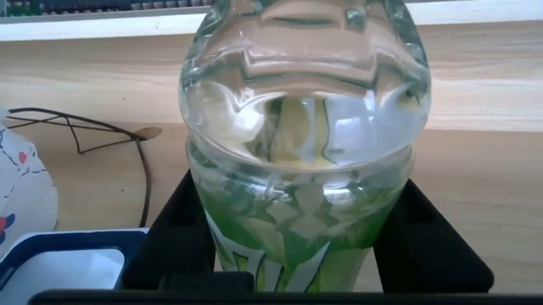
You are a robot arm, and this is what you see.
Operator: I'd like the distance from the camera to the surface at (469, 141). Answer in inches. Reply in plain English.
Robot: The distance between the lens and the surface at (469, 141) is 14.9 inches.
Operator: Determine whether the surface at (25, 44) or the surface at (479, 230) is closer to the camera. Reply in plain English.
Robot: Comparing the surface at (25, 44) with the surface at (479, 230), the nearer to the camera is the surface at (479, 230).
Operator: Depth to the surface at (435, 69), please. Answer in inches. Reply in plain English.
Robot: Seen from the camera, the surface at (435, 69) lies at a depth of 14.4 inches.
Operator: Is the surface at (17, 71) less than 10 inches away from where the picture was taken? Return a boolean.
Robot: False
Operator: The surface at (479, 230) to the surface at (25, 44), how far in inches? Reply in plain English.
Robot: The 3D distance between the surface at (479, 230) and the surface at (25, 44) comes to 26.6 inches.
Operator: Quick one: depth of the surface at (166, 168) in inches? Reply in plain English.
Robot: Relative to the camera, the surface at (166, 168) sits at a depth of 14.8 inches.
